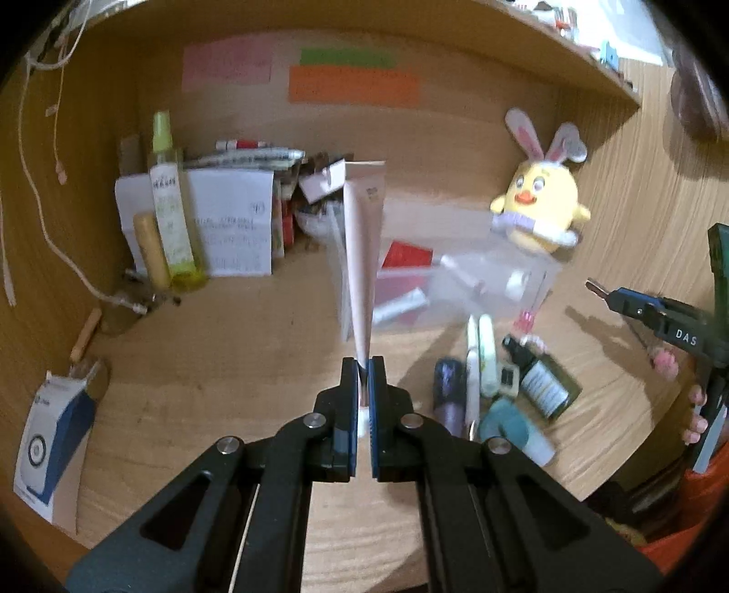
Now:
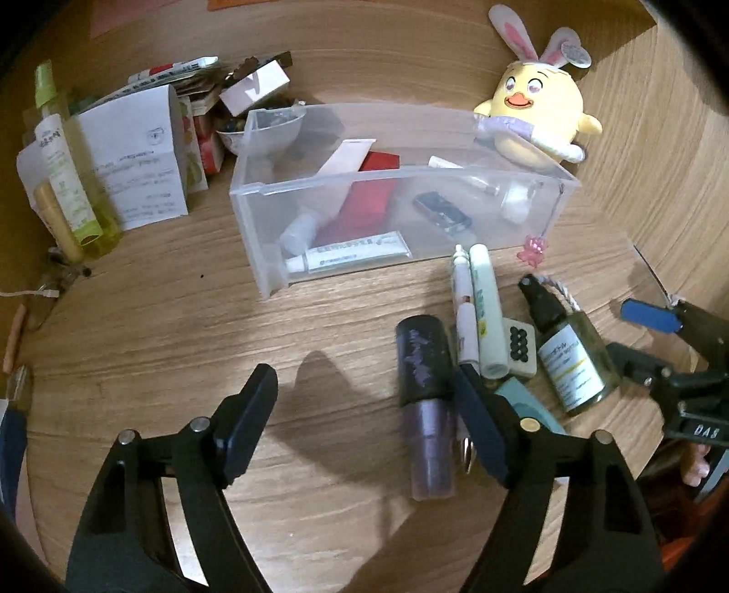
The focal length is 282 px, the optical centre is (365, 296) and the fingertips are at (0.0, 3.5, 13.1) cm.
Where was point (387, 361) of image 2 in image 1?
[423, 385]
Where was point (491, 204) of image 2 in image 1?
[496, 287]
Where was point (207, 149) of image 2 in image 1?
[287, 225]
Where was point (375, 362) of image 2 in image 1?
[415, 385]
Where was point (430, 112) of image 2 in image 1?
[458, 214]
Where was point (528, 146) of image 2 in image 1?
[530, 238]
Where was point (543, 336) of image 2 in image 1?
[523, 372]
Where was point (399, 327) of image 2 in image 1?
[433, 363]
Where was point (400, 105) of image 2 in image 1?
[437, 208]
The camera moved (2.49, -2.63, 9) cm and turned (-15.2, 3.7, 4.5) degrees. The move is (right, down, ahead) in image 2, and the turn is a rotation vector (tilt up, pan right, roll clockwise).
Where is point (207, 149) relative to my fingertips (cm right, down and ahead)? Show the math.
Same point in image 1: (287, 225)
Lens distortion: too large to triangulate
Depth ~ 22.7 cm
Right of the camera ~ -16.2 cm
Down from the camera ~ -15.2 cm
From the fingertips = (right, down, depth) - fingertips = (-16.2, -15.2, 22.7) - (0.0, 3.5, 13.1) = (-16.2, -18.7, 9.6) cm
Between the fingers? no
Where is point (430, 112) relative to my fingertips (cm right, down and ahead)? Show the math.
Same point in image 1: (458, 214)
Lens distortion: too large to triangulate
Depth ~ 24.9 cm
Right of the camera ~ 7.0 cm
Down from the camera ~ -19.7 cm
From the fingertips = (right, down, depth) - fingertips = (7.0, -19.7, 24.9) - (0.0, 3.5, 13.1) = (7.0, -23.2, 11.8) cm
Between the fingers? no
